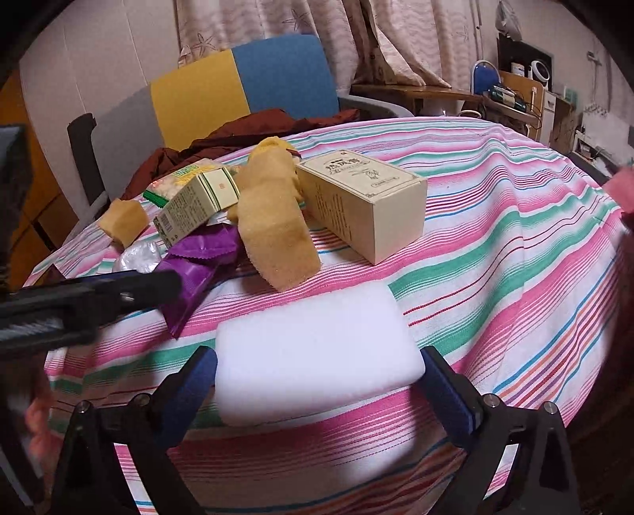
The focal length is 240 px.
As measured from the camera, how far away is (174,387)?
2.89 inches

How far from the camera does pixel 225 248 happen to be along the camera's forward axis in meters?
0.150

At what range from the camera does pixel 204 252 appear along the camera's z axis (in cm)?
15.0

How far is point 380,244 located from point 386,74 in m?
1.220

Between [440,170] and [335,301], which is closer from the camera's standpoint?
[335,301]

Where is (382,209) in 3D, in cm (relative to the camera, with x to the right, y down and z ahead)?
(3.8, -3.9, 13.2)

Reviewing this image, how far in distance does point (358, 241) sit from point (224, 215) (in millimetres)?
92

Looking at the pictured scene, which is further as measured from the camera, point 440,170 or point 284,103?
point 284,103

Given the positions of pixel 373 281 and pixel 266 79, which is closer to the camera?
pixel 373 281

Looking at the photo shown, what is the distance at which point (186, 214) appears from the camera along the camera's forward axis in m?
0.146

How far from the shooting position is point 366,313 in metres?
0.112

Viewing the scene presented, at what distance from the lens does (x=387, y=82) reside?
2.864 feet

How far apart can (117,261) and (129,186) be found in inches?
20.79

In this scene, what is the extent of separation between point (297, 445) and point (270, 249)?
9.9 cm

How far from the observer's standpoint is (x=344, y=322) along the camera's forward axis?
0.111m

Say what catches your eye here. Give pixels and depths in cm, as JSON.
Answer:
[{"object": "white sponge block", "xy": [317, 349], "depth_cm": 10.4}, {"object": "purple packet", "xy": [198, 269], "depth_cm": 14.8}]

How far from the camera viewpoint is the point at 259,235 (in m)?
0.122

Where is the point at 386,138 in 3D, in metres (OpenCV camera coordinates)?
(0.116, -0.228, 0.340)
